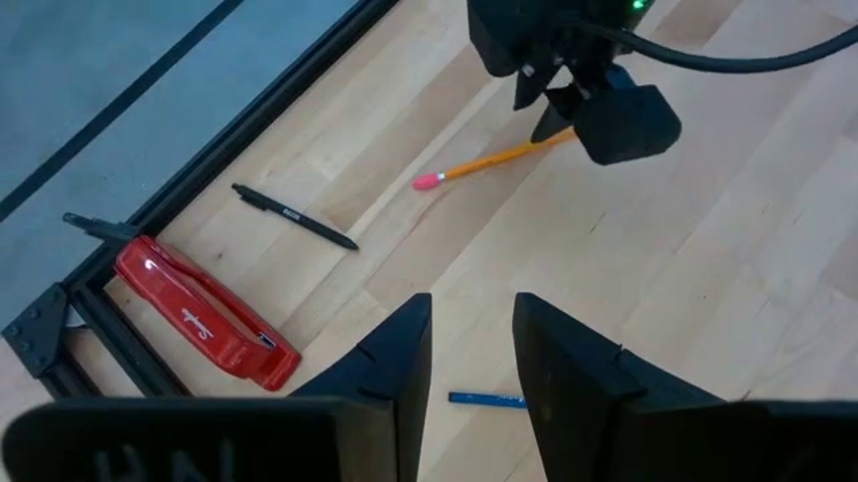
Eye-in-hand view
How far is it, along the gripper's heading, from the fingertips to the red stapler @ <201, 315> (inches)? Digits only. 7.7
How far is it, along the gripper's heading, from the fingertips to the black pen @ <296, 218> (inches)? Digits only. 11.6
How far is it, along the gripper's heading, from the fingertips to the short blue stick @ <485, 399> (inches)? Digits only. 7.3
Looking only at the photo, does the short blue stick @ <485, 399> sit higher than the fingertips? No
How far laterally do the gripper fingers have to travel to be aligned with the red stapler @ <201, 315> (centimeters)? left by 18.9
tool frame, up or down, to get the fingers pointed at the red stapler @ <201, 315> down
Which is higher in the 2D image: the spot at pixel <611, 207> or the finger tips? The spot at pixel <611, 207>
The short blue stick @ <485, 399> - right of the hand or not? Yes
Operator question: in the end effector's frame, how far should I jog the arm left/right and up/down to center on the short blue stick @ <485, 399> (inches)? right by 1.2, down by 7.0
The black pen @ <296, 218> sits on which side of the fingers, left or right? left
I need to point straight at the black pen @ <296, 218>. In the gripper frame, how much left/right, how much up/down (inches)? left by 5.5, down by 2.4
